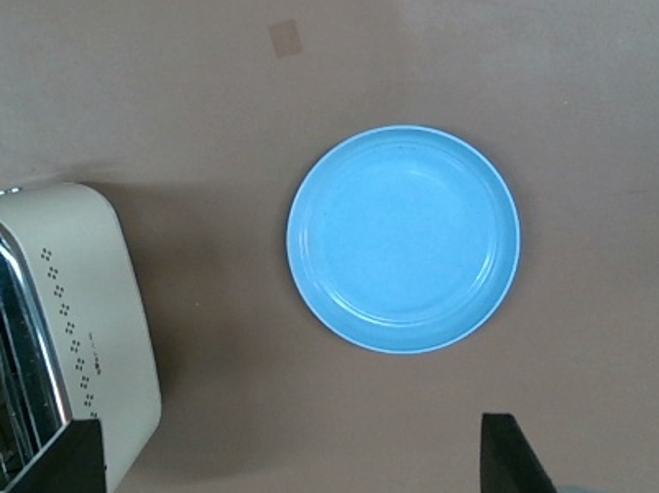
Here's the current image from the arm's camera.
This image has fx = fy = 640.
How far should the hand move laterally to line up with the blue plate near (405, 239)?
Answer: 6.9 cm to the right
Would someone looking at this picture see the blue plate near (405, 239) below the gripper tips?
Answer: no
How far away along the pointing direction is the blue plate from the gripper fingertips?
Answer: approx. 39.5 cm
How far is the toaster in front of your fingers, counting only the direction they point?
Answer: approx. 30.7 cm
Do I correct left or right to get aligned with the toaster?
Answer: left
